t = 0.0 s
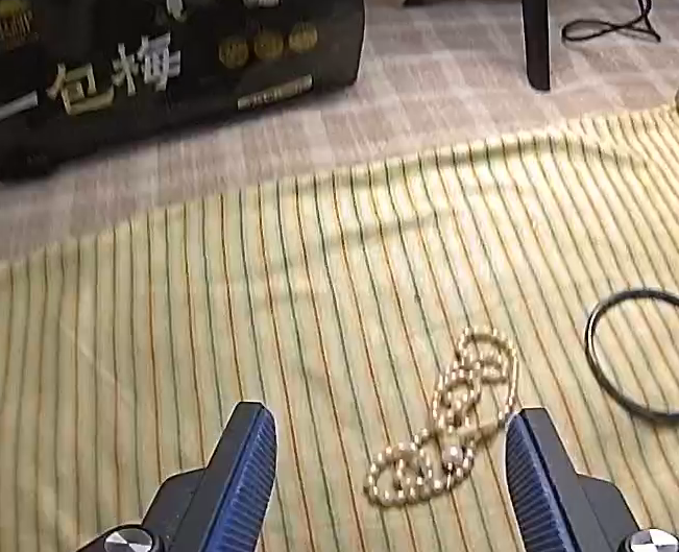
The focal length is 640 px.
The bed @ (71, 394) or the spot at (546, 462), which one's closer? the spot at (546, 462)
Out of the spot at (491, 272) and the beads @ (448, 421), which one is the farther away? the spot at (491, 272)
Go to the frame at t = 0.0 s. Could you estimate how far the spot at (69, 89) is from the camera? roughly 31.8 cm
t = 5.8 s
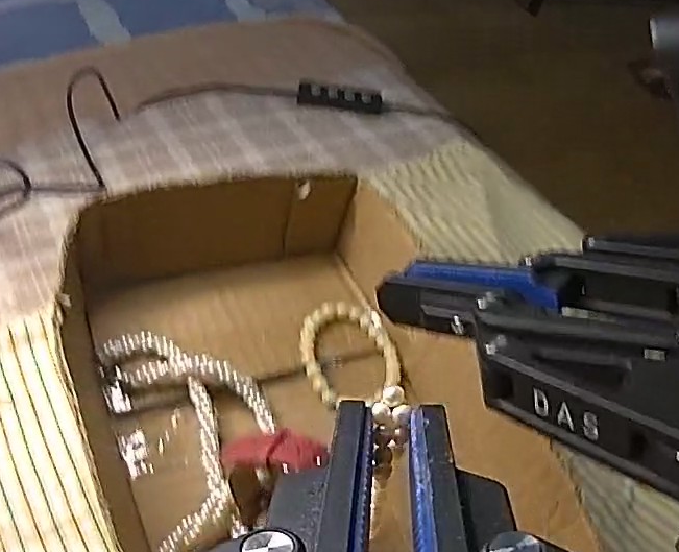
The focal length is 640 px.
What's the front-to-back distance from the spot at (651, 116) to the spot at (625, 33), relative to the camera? roughly 38.9 cm
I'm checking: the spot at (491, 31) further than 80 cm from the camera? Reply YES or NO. YES
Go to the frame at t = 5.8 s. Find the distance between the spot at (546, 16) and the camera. roughly 173.6 cm
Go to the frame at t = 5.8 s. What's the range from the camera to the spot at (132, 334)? roughly 32.5 cm
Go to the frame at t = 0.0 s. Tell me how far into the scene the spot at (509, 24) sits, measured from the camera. roughly 43.8 cm
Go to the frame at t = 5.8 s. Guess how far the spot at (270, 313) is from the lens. roughly 35.6 cm
